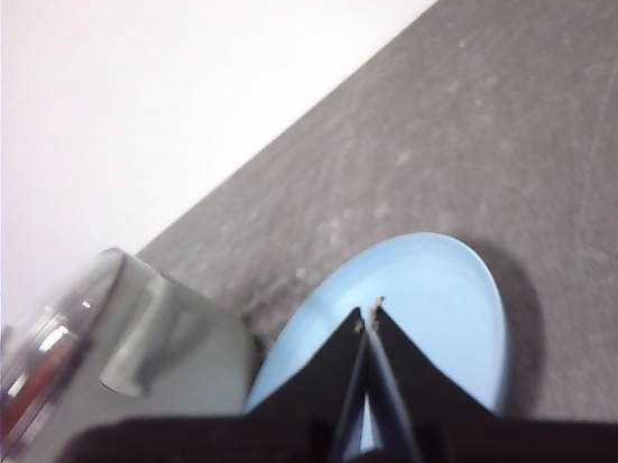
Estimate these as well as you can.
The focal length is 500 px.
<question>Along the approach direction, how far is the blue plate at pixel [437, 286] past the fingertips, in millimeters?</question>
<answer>166 millimeters</answer>
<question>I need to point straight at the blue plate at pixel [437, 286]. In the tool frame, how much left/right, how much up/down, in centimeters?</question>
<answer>right 4.5 centimeters, down 8.0 centimeters</answer>
